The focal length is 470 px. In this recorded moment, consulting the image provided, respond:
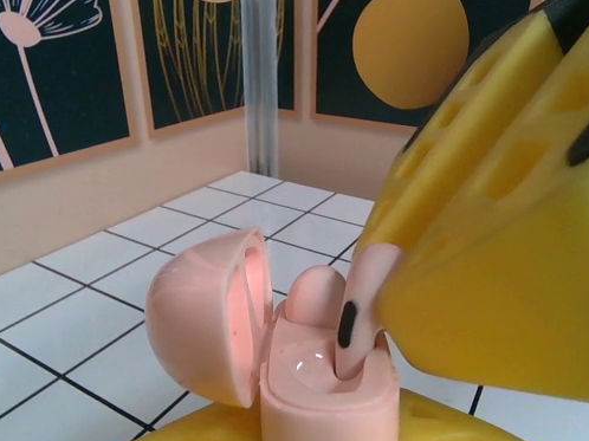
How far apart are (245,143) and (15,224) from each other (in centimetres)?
42.4

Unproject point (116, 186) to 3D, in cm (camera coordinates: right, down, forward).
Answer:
(-23.8, -4.5, 63.8)

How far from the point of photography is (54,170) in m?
0.560

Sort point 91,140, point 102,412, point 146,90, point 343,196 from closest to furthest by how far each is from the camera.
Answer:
point 102,412 < point 91,140 < point 146,90 < point 343,196

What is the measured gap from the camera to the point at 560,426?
13.07 inches

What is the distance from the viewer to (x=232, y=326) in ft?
0.224

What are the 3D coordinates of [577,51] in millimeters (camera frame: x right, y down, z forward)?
(40, -24, 65)

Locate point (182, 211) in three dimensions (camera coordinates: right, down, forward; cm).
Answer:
(-16.3, -1.3, 69.2)

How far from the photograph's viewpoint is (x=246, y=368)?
0.069 m

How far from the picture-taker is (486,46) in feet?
0.343

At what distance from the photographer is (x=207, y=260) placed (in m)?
0.070

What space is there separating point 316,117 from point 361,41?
145mm

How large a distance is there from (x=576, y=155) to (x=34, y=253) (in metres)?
0.613

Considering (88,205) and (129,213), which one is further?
(129,213)

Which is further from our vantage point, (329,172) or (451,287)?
(329,172)

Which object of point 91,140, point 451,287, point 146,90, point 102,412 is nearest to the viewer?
point 451,287

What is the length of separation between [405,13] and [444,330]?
70.9cm

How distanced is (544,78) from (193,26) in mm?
687

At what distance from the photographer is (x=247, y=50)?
0.805 meters

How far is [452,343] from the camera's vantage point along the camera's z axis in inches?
2.53

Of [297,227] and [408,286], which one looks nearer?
[408,286]

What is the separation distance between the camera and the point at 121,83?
61.2 centimetres

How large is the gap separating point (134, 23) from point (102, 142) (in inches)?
6.16
